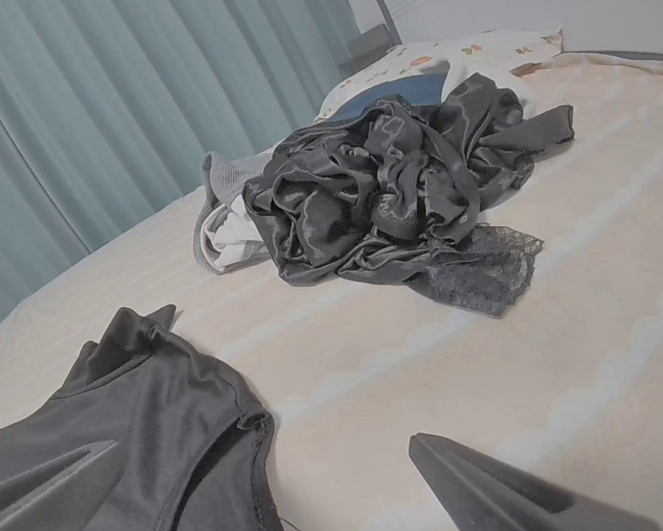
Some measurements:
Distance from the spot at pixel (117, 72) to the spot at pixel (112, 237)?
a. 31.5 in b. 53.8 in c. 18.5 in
a

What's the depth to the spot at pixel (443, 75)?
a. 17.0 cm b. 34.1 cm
b

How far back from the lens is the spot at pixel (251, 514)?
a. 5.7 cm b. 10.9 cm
b

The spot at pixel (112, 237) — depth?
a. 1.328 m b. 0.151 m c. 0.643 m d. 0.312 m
a

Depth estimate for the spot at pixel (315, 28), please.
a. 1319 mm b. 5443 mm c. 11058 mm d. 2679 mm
a

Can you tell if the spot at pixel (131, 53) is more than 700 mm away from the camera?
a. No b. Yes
b

